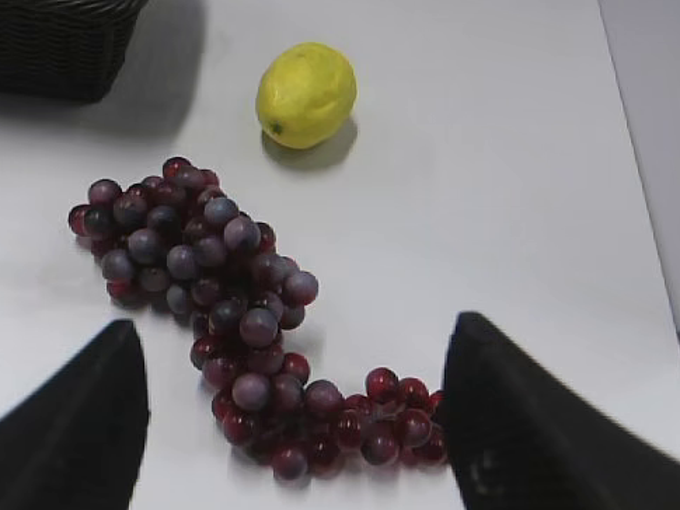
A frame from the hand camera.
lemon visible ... Y
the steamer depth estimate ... Not visible
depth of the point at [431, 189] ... 44.0 centimeters
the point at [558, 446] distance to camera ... 8.4 centimeters
